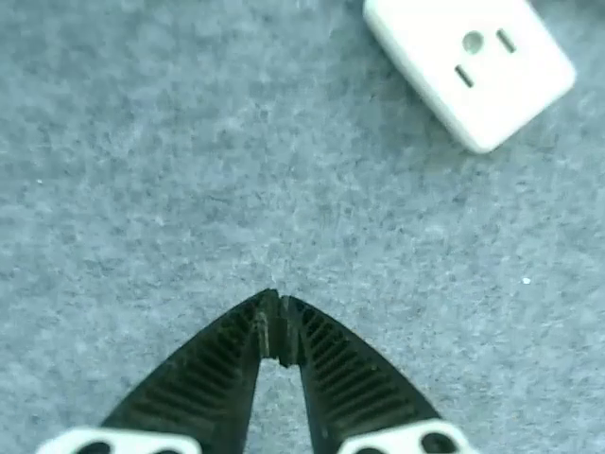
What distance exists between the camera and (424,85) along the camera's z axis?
11.6cm

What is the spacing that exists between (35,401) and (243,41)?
16.1cm

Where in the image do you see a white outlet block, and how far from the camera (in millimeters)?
(473, 67), 113 millimeters

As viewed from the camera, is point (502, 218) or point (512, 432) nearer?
point (502, 218)

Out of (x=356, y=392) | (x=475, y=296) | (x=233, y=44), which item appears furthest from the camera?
(x=475, y=296)

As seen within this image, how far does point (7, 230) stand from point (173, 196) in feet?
0.20

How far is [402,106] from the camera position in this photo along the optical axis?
135 millimetres

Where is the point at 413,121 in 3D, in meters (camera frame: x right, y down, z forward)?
(0.032, -0.034, 0.137)

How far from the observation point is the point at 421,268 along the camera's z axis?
5.97 inches

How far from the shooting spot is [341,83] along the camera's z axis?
0.13 metres

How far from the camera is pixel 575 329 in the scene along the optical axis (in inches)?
6.26

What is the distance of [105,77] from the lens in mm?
133

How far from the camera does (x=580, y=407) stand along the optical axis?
0.17 metres

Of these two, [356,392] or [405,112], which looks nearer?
[356,392]

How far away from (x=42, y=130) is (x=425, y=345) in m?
0.15

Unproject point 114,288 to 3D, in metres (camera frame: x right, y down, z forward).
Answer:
(-0.072, 0.022, 0.155)

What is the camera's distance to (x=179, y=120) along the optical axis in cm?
13.6

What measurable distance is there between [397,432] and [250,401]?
0.04 meters
